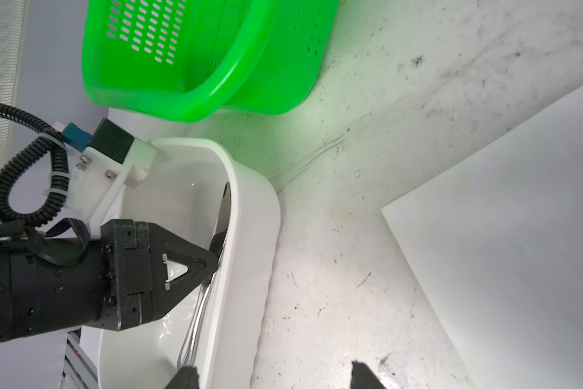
To centre the paper napkin at 538,239 in a zoomed-in view, which direction should the image itself be dragged, left or right?
Answer:
left
If this photo were rotated a quarter turn anticlockwise, which part would the green basket at 181,109 end up in, bottom or top?
Answer:
bottom
Rotate the picture 90 degrees clockwise: which edge, top or bottom, is the green basket at 181,109 now closer to?
Answer:
top
